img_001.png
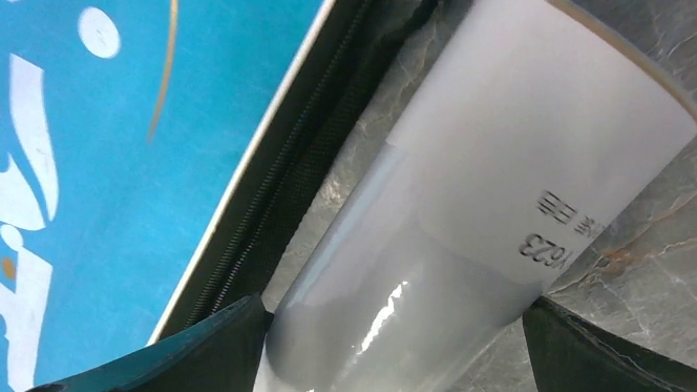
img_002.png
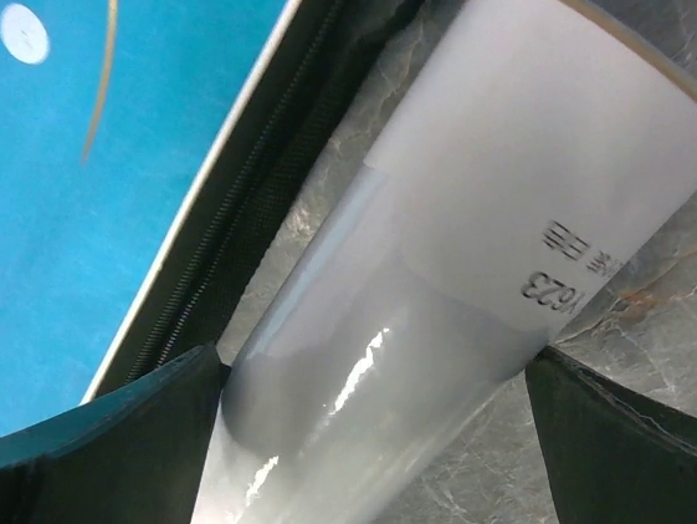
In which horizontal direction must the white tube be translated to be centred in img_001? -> left
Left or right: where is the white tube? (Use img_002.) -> right
